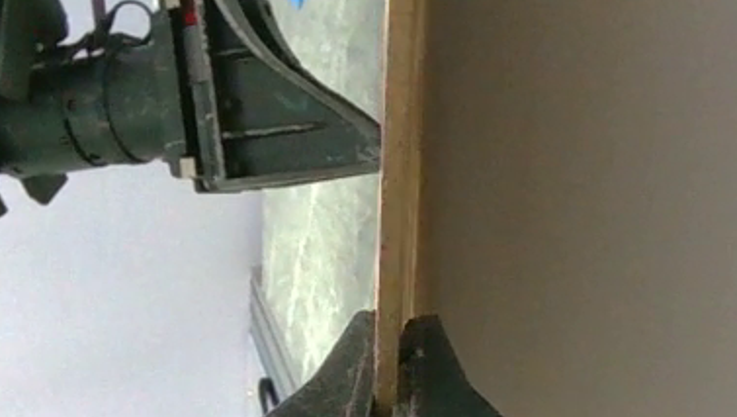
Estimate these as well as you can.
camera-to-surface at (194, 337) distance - 35.1 inches
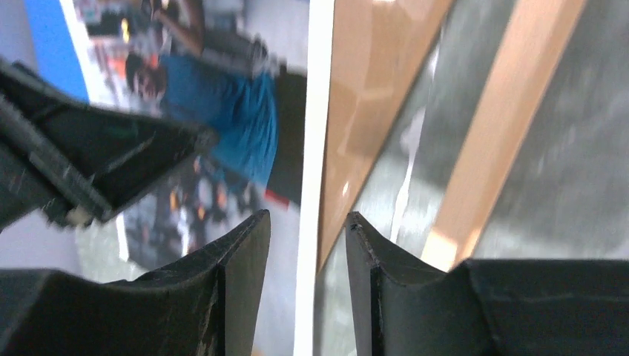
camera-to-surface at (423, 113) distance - 6.3 inches
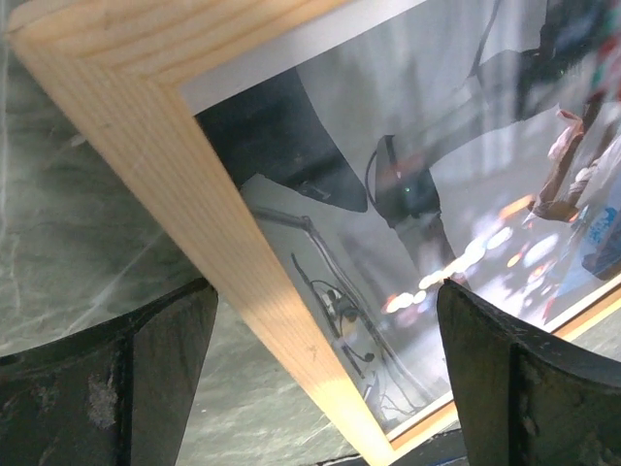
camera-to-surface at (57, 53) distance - 3.2 inches
